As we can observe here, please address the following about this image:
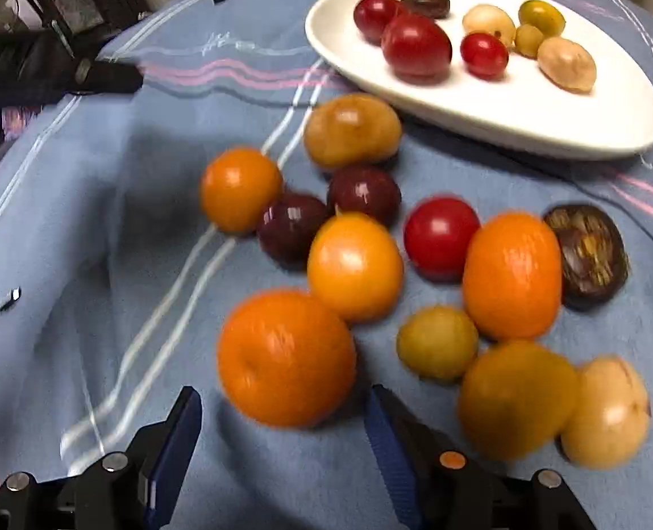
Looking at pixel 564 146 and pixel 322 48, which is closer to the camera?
pixel 564 146

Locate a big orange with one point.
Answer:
(286, 357)

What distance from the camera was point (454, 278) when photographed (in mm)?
131

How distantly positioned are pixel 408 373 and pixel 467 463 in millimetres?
51

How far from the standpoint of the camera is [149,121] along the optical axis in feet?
0.739

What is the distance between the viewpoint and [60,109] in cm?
29.5

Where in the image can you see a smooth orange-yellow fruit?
(354, 267)

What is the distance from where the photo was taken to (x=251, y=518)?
0.328ft

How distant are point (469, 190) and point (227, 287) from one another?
0.393ft

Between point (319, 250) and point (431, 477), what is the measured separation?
0.081 metres

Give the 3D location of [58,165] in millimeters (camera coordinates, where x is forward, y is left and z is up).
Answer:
(239, 237, 100)

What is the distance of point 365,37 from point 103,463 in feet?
0.923

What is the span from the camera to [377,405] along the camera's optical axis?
0.319 ft

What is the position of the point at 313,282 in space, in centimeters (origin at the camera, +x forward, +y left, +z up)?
(12.2, 0.5, -0.6)

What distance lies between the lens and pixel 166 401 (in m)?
0.127

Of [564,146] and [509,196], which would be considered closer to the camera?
[564,146]

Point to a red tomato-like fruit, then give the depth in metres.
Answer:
[441, 236], 0.119 metres

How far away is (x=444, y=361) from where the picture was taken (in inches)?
4.08

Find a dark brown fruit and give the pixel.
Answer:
(586,255)

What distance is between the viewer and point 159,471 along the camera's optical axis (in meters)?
0.064

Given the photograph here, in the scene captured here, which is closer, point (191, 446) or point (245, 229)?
point (191, 446)
